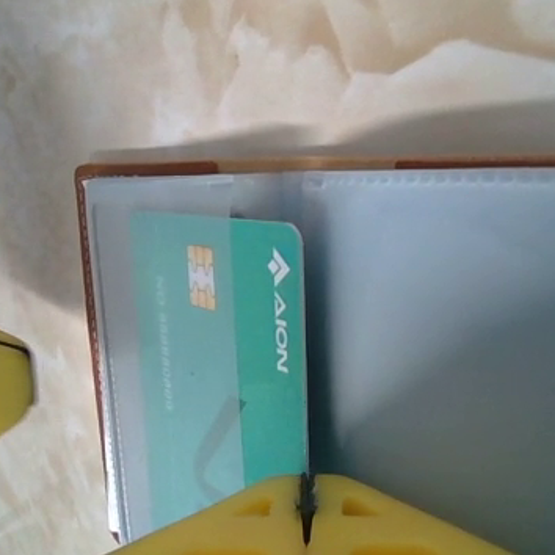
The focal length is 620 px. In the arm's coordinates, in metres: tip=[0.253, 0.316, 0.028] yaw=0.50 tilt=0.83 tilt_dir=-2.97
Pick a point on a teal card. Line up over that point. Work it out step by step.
Teal card: pixel (215, 364)
Spot straight below the gripper: (357, 482)
Gap right in the image: about -0.031 m
Gap up in the image: about 0.014 m
Image right, in the arm's axes = (cos(yaw), sin(yaw)) = (cos(0.50), sin(0.50)) = (0.878, 0.479)
Image up, in the arm's axes = (-sin(yaw), cos(yaw)) = (-0.479, 0.878)
Move = gap right * image right + gap up * image up = -0.031 * (0.878, 0.479) + 0.014 * (-0.479, 0.878) = (-0.034, -0.003) m
New position = tip + move = (0.253, 0.316) + (-0.034, -0.003) = (0.219, 0.313) m
Length of the move = sqrt((-0.034)^2 + (-0.003)^2) = 0.034 m
Lined up to begin with (within 0.02 m)? 0.034 >= 0.02, so no
